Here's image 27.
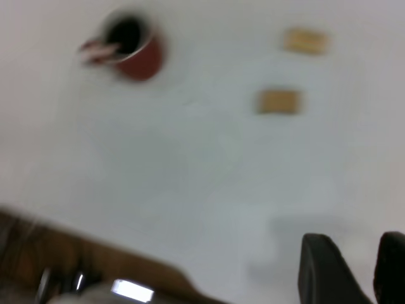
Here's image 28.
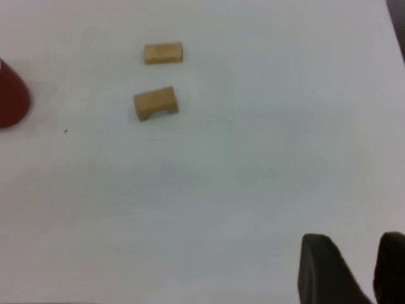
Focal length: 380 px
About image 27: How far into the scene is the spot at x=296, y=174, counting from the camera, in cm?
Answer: approx. 60.6 cm
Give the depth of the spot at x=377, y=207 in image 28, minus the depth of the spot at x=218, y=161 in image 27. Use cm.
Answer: -9.6 cm
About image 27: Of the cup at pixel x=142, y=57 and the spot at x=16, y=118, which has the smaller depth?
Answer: the cup at pixel x=142, y=57
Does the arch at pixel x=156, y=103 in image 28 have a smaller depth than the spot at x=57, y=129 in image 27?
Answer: yep
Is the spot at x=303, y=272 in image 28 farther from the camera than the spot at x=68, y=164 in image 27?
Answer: nope
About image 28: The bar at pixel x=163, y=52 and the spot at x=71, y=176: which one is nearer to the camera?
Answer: the spot at x=71, y=176
